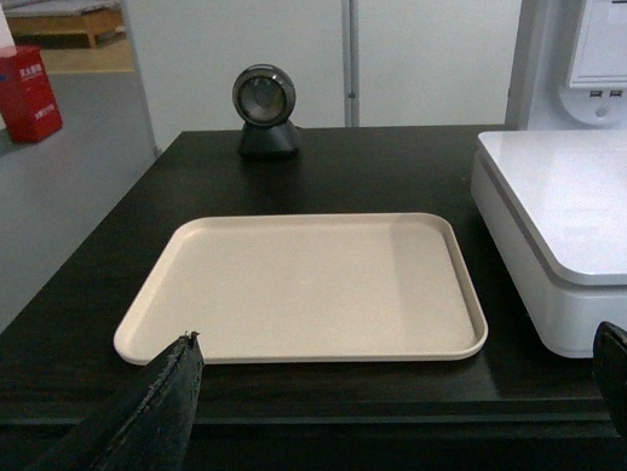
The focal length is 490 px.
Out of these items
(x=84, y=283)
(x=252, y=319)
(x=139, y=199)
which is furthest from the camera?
(x=139, y=199)

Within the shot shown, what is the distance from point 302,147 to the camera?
2.572 feet

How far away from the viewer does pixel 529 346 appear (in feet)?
1.237

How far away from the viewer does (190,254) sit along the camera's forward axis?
53.2 cm

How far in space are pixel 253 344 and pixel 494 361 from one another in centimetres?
19.3

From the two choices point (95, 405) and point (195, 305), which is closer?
point (95, 405)

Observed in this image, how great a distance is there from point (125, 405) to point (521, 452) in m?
0.351

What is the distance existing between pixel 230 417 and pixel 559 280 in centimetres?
25.8

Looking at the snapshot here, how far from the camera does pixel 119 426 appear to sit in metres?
0.075

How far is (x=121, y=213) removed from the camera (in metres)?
0.631

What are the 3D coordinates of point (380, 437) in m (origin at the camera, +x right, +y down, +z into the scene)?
(0.049, 0.148, 0.354)

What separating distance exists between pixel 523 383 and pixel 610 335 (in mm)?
293

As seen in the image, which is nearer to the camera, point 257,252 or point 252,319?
point 252,319

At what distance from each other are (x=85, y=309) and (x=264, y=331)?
0.175m

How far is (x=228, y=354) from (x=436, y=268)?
0.214 m

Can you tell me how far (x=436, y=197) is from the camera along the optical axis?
60.4 cm

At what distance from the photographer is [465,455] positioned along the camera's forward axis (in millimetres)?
352

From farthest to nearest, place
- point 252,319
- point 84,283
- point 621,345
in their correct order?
point 84,283, point 252,319, point 621,345

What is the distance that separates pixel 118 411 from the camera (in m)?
0.078

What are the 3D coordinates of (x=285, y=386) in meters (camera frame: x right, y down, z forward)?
(-0.021, 0.113, 0.367)

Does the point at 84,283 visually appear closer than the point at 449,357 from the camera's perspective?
No

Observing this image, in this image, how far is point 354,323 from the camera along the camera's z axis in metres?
0.416

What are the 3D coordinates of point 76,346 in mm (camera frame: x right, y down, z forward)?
(-197, 93, 424)
